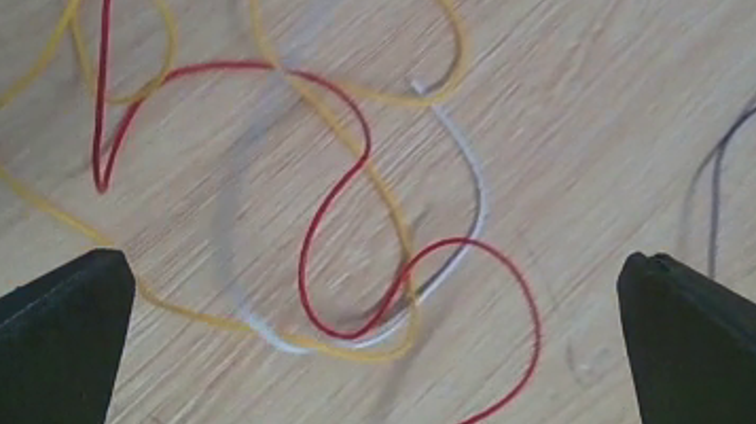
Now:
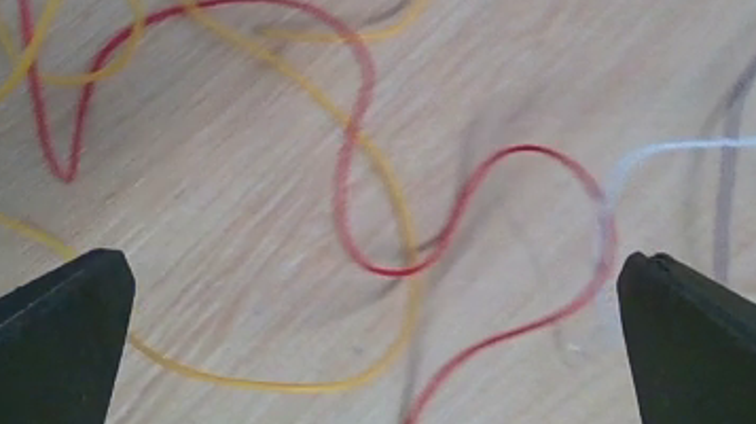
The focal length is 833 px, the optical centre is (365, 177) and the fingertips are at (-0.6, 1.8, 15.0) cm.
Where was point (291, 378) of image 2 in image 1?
[335, 385]
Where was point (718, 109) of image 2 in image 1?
[704, 161]
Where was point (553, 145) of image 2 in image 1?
[564, 186]
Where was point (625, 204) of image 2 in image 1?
[626, 241]
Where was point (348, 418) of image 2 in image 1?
[386, 422]
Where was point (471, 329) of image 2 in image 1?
[494, 347]
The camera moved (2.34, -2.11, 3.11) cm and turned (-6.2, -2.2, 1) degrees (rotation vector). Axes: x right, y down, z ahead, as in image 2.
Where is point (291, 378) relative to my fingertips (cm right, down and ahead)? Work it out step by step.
In image 1: (335, 385)
Lens distortion: small
Without the rotation = (335, 385) rotated by (6.2, 2.2, -1) degrees = (370, 292)
Shift in y = 292 - 378 = -86 px
Pixels from centre = 292 - 177 = 115 px
Depth = (focal length * move down - pixels from centre * move ahead) / shift = (833 * (-2.11) - 115 * 3.11) / (-86) = (-1757.63 - 357.65) / (-86) = -2115.28 / (-86) = 24.6 cm
Right of the camera = (x - centre x) * depth / focal length = (291 - 365) * 24.6 / 833 = -2.2 cm
Down from the camera = (y - centre y) * depth / focal length = (378 - 177) * 24.6 / 833 = 5.9 cm
Offset = (right, down, depth) - fingertips = (-2.2, 5.9, 24.6) - (-0.6, 1.8, 15.0) = (-1.6, 4.1, 9.6) cm
Would the fingertips close on that exact spot? no
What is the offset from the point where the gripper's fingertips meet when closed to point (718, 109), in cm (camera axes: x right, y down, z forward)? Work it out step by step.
In image 1: (704, 161)
Lens distortion: small
Without the rotation = (704, 161) rotated by (6.2, 2.2, -1) degrees = (744, 63)
Shift in y = 63 - 109 = -46 px
Pixels from centre = 63 - 177 = -114 px
Depth = (focal length * move down - pixels from centre * move ahead) / shift = (833 * (-2.11) - (-114) * 3.11) / (-46) = (-1757.63 - (-354.54)) / (-46) = -1403.09 / (-46) = 30.5 cm
Right of the camera = (x - centre x) * depth / focal length = (718 - 365) * 30.5 / 833 = 12.9 cm
Down from the camera = (y - centre y) * depth / focal length = (109 - 177) * 30.5 / 833 = -2.5 cm
Offset = (right, down, depth) - fingertips = (12.9, -2.5, 30.5) - (-0.6, 1.8, 15.0) = (13.5, -4.3, 15.5) cm
Would the fingertips close on that exact spot? no
